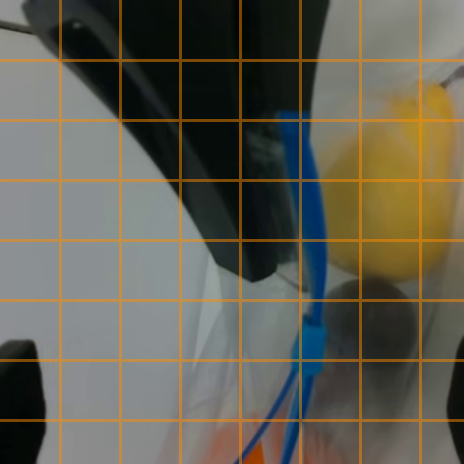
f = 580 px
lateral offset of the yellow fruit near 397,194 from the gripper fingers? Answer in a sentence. My estimate is 5.7 centimetres to the right.
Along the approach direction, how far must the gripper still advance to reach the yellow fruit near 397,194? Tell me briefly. Around 9.9 centimetres forward.
